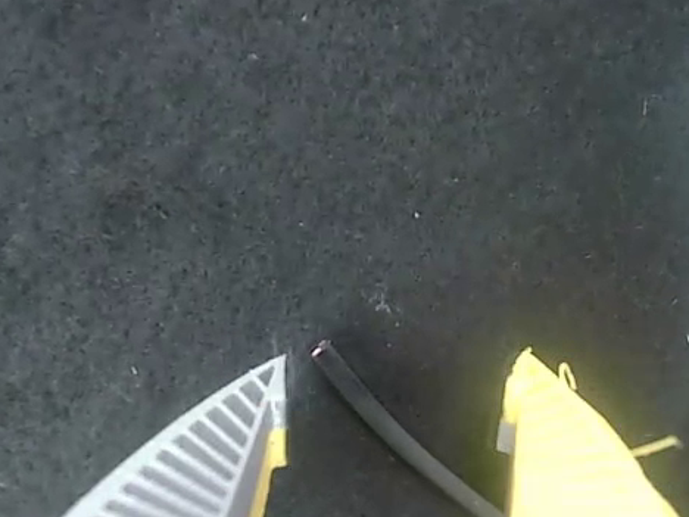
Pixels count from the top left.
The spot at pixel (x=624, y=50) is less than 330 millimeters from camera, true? yes
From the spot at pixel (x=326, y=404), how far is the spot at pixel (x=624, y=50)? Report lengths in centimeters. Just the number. 9
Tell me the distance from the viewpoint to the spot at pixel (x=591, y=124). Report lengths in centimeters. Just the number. 14
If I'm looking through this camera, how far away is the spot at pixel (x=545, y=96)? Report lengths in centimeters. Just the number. 14
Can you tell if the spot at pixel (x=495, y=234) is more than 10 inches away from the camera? no
